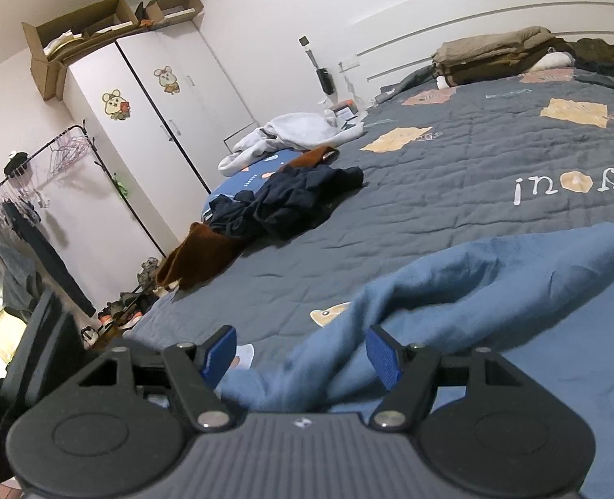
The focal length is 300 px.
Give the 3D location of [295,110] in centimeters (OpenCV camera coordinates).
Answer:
(-8.4, -106.3, 213.4)

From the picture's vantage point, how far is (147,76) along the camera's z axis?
1663 millimetres

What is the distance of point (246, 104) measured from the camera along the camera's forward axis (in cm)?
232.4

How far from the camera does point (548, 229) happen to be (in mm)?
277

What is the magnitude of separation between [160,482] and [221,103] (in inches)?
99.47

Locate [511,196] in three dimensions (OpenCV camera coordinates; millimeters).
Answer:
(297, -79, 359)

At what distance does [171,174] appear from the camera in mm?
1855

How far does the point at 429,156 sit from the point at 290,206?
1.057 feet

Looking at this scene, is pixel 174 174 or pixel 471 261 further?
pixel 174 174

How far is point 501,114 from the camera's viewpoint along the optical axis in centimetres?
61.7

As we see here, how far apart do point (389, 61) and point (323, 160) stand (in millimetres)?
1036

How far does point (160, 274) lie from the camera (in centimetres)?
60.1

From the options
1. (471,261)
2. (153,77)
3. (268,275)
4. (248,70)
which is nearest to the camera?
(471,261)

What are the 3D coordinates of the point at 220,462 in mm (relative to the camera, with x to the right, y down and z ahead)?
(-15, 37, 42)

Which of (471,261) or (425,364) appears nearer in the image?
(425,364)

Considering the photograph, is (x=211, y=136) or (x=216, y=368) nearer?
(x=216, y=368)

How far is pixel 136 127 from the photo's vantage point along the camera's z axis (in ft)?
5.417

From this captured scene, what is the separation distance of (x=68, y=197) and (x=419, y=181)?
227.0 cm

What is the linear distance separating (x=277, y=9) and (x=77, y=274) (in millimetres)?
2340

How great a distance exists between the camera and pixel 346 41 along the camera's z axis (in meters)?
1.530

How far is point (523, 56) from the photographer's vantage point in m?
0.818

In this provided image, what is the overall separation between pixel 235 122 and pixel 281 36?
31.84 inches

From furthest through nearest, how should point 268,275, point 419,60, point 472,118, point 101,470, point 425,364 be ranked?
point 419,60
point 472,118
point 268,275
point 425,364
point 101,470
